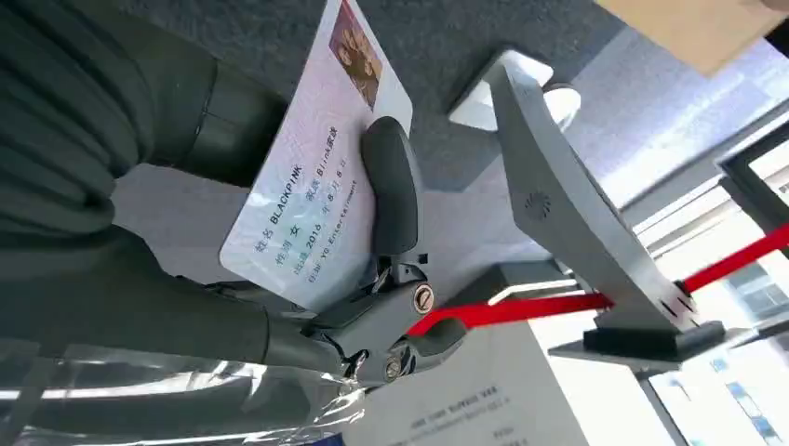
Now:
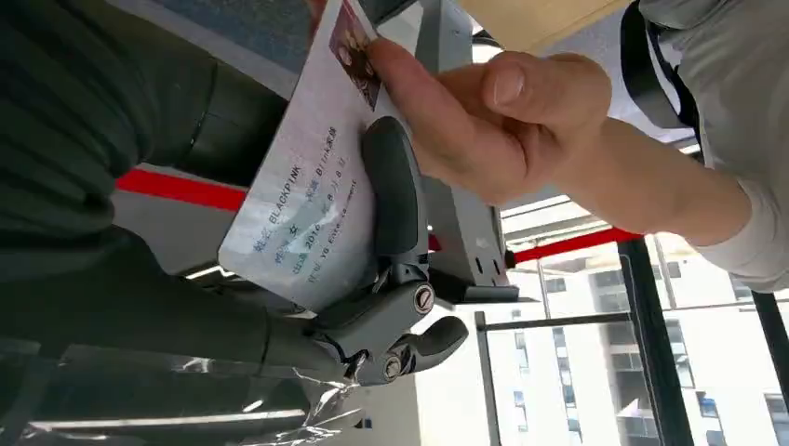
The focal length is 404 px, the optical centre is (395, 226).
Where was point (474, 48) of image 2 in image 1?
[546, 96]
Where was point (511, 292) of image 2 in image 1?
[715, 328]
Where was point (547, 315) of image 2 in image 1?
hidden
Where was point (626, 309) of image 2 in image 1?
out of view
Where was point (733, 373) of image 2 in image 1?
out of view
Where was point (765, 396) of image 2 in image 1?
out of view
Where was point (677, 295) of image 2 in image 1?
out of view
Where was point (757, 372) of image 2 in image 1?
out of view
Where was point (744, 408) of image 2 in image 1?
out of view
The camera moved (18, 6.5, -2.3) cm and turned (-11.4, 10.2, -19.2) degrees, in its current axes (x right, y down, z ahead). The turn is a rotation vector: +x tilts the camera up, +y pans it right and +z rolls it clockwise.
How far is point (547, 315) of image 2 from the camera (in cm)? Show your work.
Match in image 1: hidden, so can't triangulate
Estimated depth ≈ 350.6 cm
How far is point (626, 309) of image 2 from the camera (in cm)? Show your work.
Match in image 1: out of view, so can't triangulate
Estimated depth ≈ 310.3 cm
